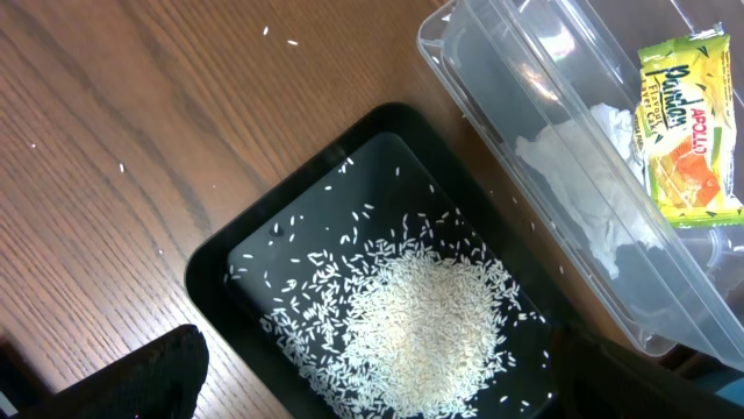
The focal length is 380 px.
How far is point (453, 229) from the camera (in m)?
0.289
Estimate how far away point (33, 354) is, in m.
0.251
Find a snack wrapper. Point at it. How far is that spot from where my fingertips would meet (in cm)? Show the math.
Where the fingertips would meet: pixel (371, 344), depth ≈ 9.5 cm
Snack wrapper: pixel (682, 121), depth ≈ 25.6 cm
Ahead = object depth − fingertip depth = 25.6 − 9.5 = 16.1 cm
Right of the fingertips ≈ 21.3 cm
Down from the fingertips ≈ -9.5 cm
Total distance = √(ahead² + right² + down²) = √(16.1² + 21.3² + (-9.5)²) = 28.3 cm
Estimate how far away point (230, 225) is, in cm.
24.3
